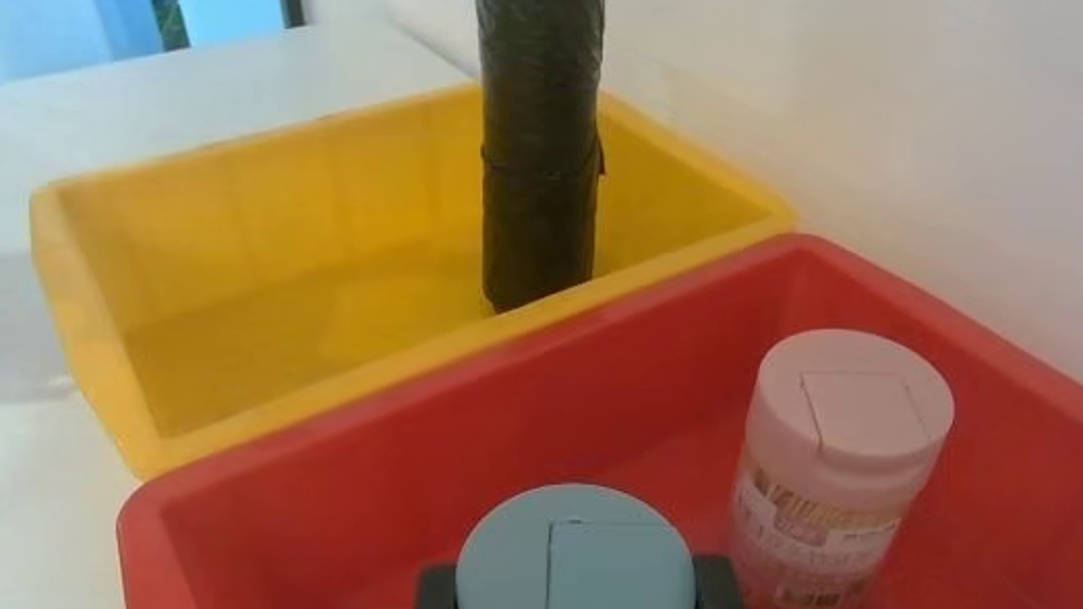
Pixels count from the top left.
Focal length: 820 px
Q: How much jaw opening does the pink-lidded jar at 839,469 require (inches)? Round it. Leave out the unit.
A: 2
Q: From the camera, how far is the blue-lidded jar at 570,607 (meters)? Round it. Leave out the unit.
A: 0.16
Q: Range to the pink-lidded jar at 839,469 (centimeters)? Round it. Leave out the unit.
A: 20
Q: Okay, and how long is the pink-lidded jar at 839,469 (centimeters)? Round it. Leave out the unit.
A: 8
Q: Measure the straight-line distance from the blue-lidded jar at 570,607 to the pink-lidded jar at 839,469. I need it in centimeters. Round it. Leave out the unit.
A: 8
